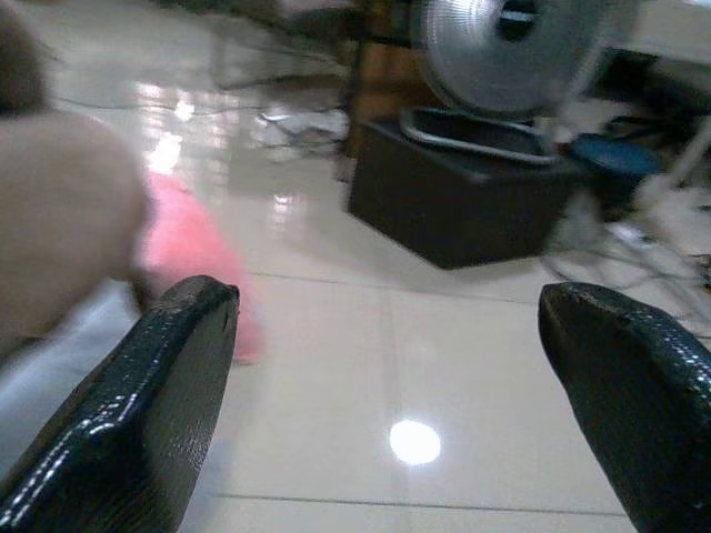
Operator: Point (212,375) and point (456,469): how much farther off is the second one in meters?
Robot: 0.776 metres.
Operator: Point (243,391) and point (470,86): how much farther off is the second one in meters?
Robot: 0.173 metres.
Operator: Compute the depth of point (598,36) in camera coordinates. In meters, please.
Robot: 0.978 metres.
